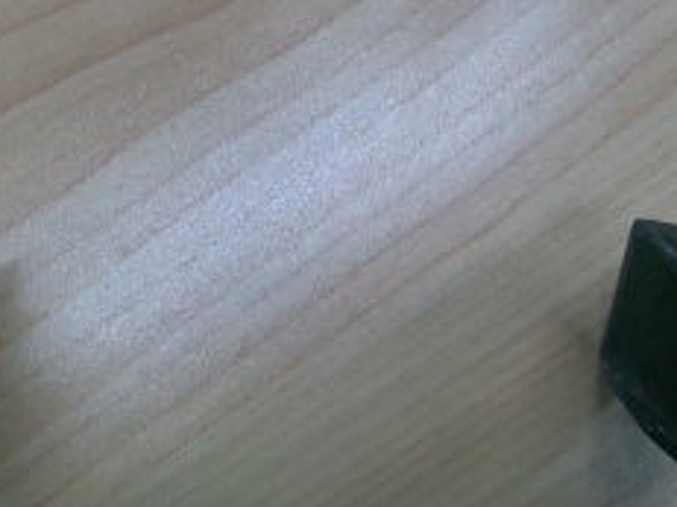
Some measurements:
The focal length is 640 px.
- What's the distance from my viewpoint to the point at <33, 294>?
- About 0.094 m from the camera.
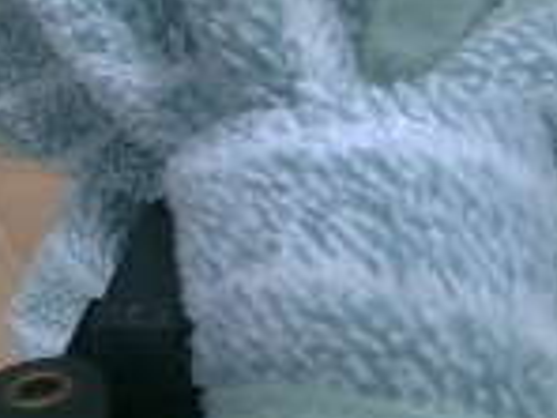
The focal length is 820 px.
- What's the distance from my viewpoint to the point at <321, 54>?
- About 0.075 m from the camera.
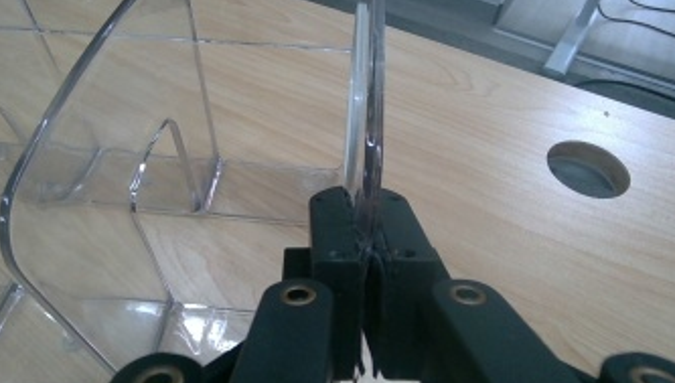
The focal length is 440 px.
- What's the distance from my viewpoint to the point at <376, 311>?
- About 0.081 m from the camera.
